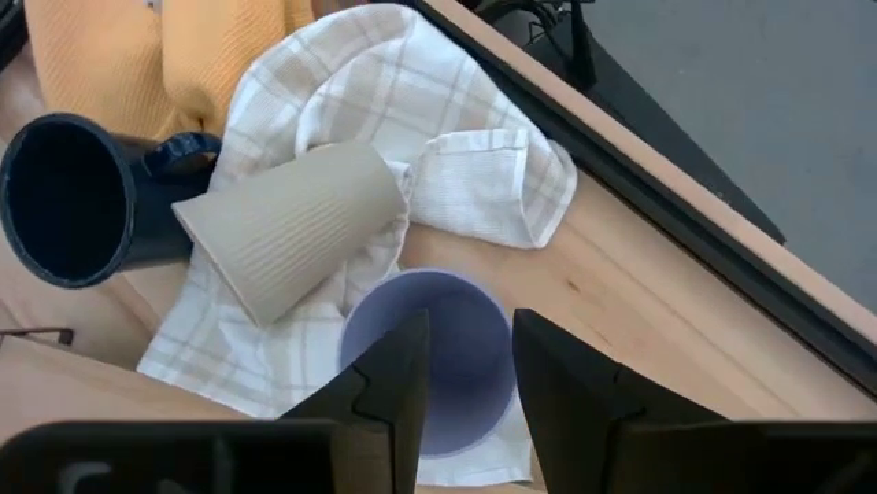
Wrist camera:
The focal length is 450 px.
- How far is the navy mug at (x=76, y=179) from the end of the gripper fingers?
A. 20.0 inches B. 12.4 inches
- B.
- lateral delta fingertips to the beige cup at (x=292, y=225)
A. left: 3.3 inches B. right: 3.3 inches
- A.
